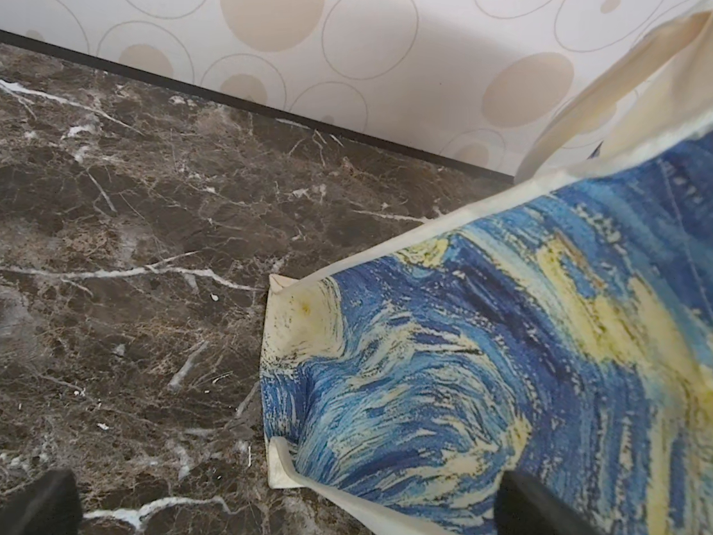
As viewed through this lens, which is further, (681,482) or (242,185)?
(242,185)

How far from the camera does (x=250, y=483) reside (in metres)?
0.302

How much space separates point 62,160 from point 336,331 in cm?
27.1

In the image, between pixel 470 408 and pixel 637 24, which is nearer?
pixel 470 408

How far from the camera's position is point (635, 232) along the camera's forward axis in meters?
0.164

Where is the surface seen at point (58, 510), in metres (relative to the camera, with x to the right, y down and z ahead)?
(-0.060, 0.046, 0.079)

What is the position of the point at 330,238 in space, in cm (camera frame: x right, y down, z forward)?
(-3.0, -2.8, 43.9)

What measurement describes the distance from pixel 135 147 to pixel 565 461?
1.260 ft

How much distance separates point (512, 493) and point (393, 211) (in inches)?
16.36

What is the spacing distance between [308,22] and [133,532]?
44.8 centimetres

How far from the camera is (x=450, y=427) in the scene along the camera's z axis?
23.0 centimetres

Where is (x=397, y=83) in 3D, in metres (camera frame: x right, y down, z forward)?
(0.045, -0.209, 0.527)

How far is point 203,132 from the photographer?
1.372 feet

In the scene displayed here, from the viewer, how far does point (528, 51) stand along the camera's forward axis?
52.4cm

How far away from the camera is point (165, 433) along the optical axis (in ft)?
0.939

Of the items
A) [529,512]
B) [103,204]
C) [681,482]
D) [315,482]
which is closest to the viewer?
[529,512]

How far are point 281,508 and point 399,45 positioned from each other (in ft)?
1.454

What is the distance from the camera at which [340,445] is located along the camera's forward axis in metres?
0.275

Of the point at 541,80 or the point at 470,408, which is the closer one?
the point at 470,408

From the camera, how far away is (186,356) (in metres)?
0.316

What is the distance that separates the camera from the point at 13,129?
322 mm

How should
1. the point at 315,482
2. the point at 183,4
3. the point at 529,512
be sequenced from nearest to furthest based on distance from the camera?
the point at 529,512 → the point at 315,482 → the point at 183,4

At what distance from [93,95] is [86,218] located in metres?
0.132
